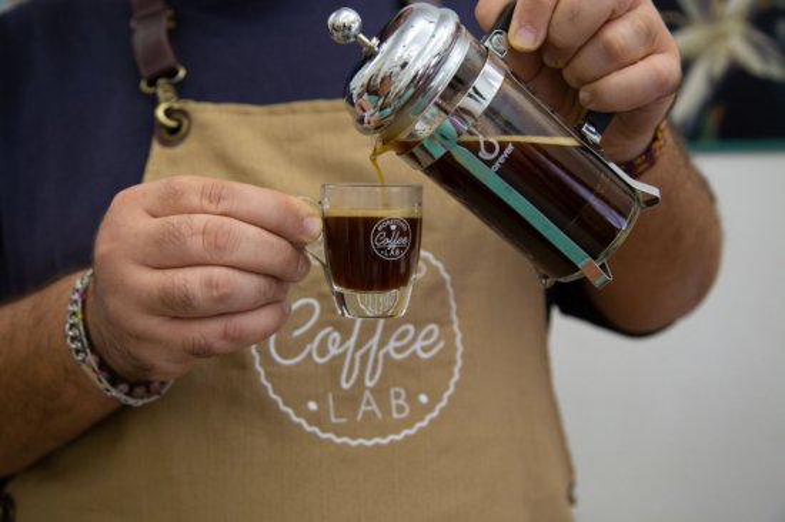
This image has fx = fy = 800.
- Between point <214, 270> and point <99, 370>, which is at greater depth?
- That would be point <99, 370>.
- Range to point <54, 23>?
- 57.8 cm, roughly.
- Check whether the distance from the camera to the glass espresso cup at <370, 247> exceeds 20 cm. (yes/no)
- yes
- Is it more than 60 cm from the camera to point <217, 321>? (yes/no)
- no
- Calculate the distance from the glass espresso cup at <370, 247> to point <214, 270>.
- It's about 7.7 cm.
- Please determine how far apart point <99, 370> and point <217, 321> are.
- Around 9.8 cm, point to point.
